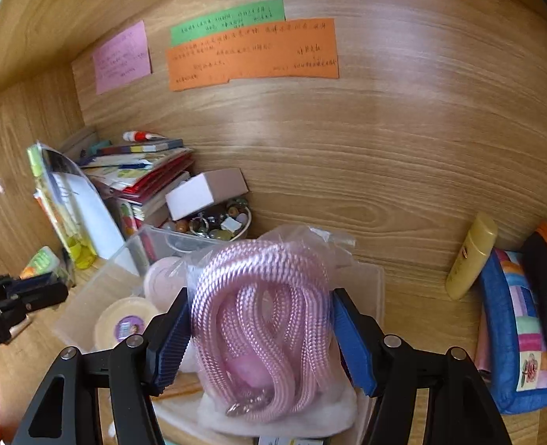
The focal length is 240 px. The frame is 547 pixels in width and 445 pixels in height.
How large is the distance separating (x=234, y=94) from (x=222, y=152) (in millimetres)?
77

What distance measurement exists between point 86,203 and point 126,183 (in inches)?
4.40

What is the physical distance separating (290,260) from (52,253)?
0.43 meters

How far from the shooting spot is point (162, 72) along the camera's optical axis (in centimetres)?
25.2

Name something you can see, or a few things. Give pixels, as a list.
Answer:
- bagged pink rope (265, 321)

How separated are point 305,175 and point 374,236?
0.11 meters

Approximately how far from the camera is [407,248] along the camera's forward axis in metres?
0.27

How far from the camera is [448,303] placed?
217 millimetres

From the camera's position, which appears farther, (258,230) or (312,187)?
(258,230)

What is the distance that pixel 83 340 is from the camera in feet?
0.53

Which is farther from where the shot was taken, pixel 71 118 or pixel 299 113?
pixel 71 118

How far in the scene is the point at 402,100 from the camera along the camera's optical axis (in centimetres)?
18.6

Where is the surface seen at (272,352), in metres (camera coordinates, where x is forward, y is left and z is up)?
(0.093, 0.000, -0.055)

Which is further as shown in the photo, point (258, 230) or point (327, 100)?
point (258, 230)

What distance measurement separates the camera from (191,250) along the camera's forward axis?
25.0 cm

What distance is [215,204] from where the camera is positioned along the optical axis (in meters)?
0.26

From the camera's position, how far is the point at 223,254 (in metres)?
0.10

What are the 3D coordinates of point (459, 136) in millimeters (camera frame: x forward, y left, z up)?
(177, -185, 87)
